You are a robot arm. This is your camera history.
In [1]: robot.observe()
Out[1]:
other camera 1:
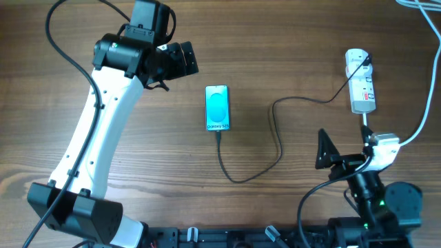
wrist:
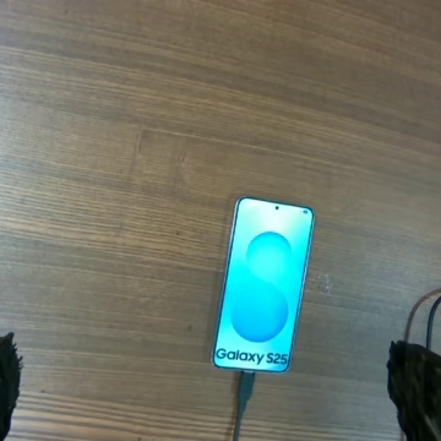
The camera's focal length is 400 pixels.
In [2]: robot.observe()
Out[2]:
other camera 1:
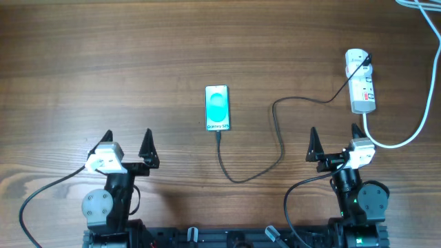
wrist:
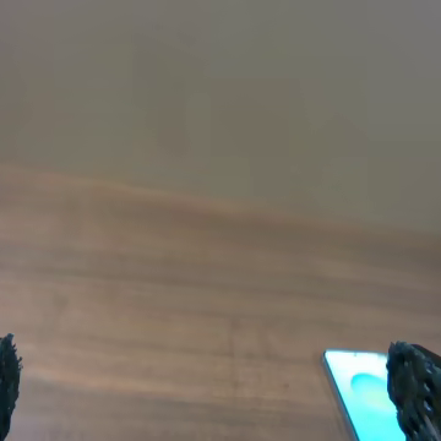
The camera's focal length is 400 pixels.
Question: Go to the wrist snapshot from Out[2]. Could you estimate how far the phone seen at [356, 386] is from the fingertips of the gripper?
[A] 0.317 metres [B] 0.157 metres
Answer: [A]

